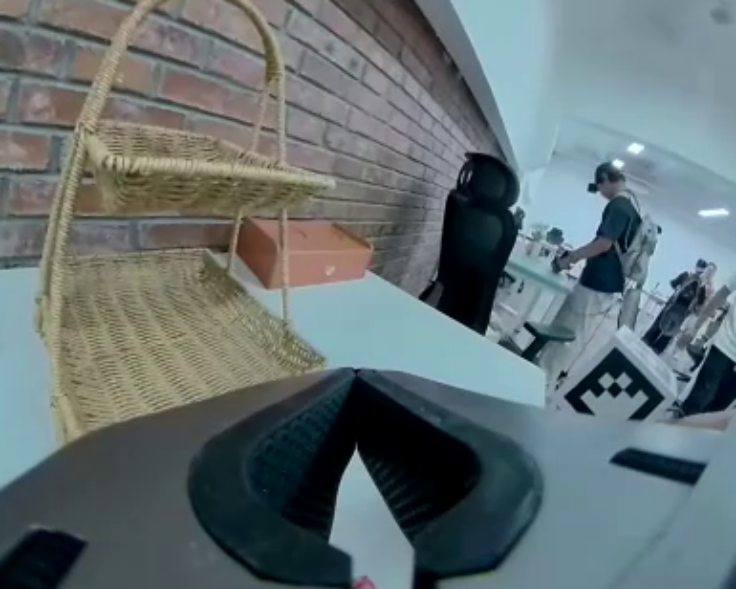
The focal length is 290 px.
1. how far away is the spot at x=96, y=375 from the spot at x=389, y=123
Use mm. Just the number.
822
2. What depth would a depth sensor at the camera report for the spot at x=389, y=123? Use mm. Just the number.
716
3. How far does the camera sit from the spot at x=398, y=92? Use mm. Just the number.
678
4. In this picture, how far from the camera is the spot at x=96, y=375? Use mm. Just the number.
191
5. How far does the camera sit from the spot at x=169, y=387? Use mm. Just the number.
225
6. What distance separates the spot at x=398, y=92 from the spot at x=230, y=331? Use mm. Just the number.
749
